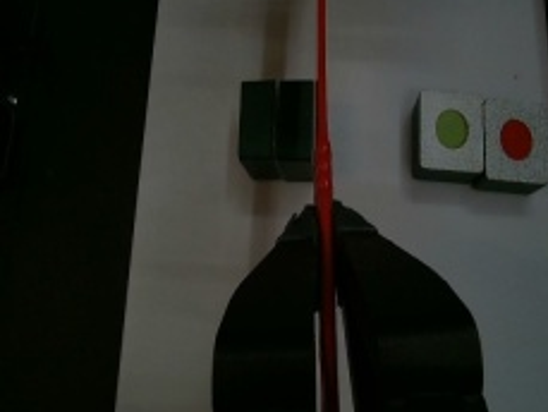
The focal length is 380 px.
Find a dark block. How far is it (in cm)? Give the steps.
Pixel: (259, 99)
Opposite edges: (239, 130), (273, 129)
Apparent size = sqrt((273 - 239)^2 + (130 - 129)^2) = 34 px
True size ≈ 1.7 cm
Depth = focal length * true size / apparent size = 380 * 1.7 / 34 = 19.0 cm
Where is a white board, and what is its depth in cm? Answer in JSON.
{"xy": [455, 3], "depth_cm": 22.6}
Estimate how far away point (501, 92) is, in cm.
21.4
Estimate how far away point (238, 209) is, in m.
0.213
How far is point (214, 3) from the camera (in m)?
0.237
